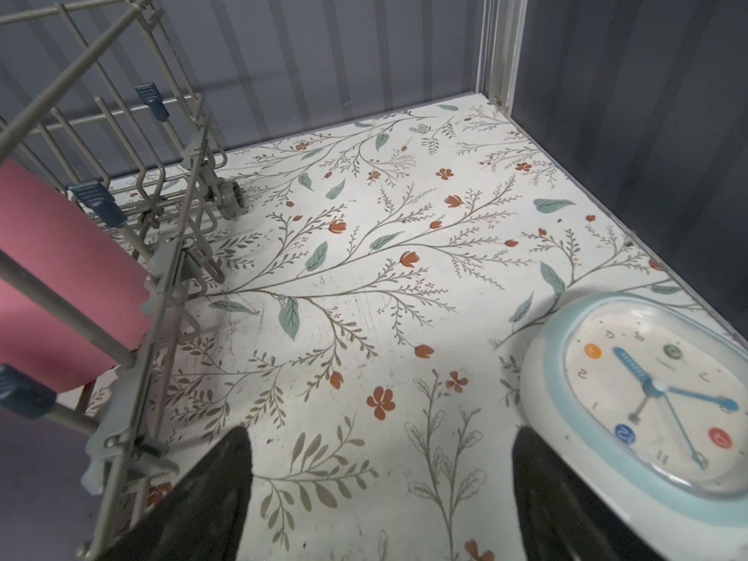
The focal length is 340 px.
Lateral offset, tool tip to the pink cup in inches?
left: 6.0
Is the round white-blue clock beyond where the jaws end up after a 1 inch advance along their pointing direction? Yes or no?
Yes.
Distance of the pink cup from the lens in inches?
5.7
Is the round white-blue clock located at the right of the gripper, in this picture? Yes or no?
Yes.
